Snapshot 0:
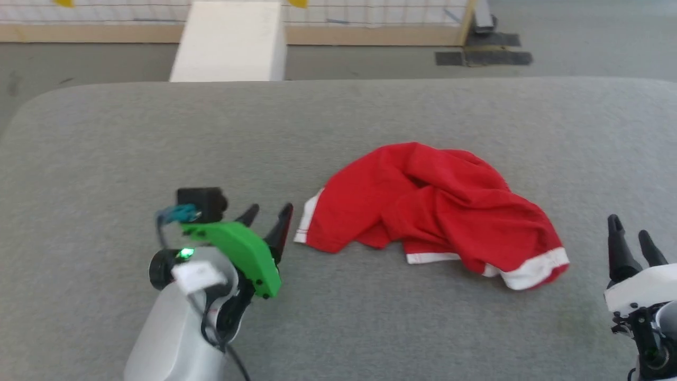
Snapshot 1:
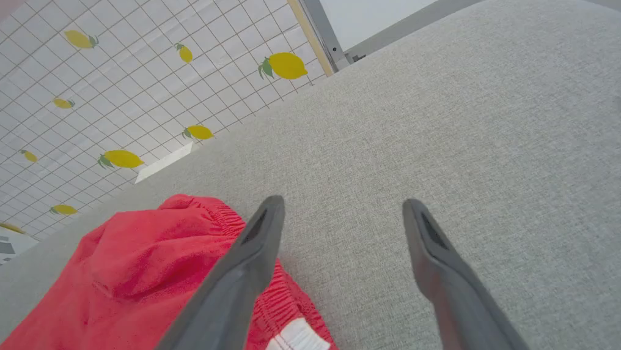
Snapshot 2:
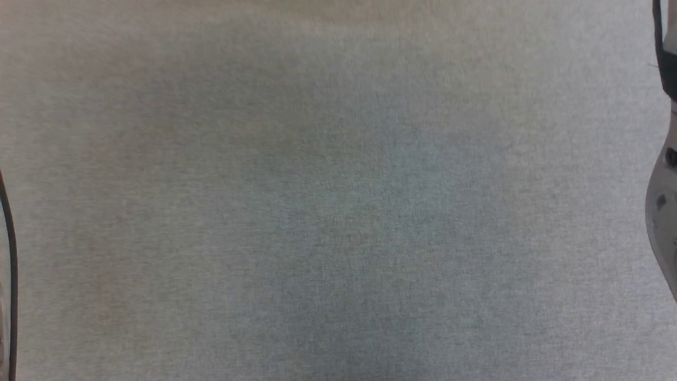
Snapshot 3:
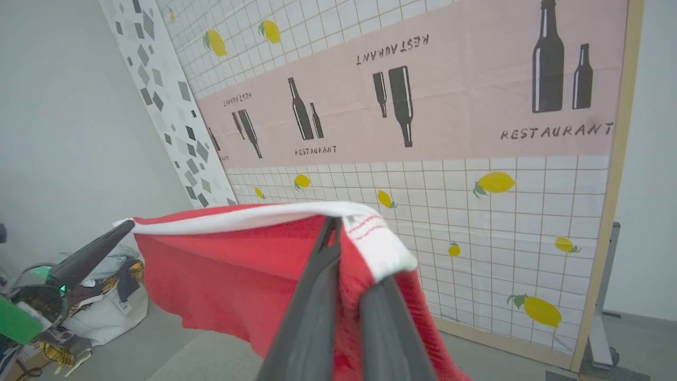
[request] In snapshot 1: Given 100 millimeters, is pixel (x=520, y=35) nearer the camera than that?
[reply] No
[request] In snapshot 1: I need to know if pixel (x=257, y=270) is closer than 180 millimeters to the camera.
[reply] Yes
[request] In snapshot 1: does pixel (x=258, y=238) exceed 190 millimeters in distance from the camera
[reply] No
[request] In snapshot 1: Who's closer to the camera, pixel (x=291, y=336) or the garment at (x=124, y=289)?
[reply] That's pixel (x=291, y=336).
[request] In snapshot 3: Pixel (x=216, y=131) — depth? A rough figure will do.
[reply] About 1067 millimeters.
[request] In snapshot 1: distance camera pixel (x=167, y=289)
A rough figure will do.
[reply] Pixel (x=167, y=289) sits about 198 millimeters away.
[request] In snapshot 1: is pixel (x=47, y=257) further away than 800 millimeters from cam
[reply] No
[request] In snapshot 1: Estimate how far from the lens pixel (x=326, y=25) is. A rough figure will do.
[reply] It's roughly 927 millimeters from the lens.
